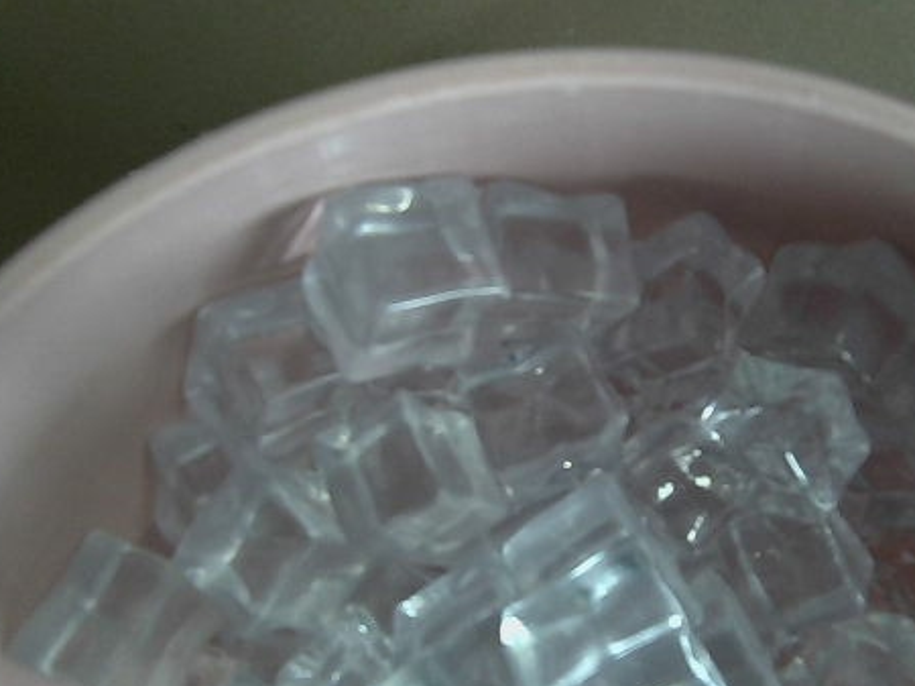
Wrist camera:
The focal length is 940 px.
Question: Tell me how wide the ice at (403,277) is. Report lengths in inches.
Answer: Somewhere near 1.1 inches.

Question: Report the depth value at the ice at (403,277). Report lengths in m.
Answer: Estimated at 0.132 metres.

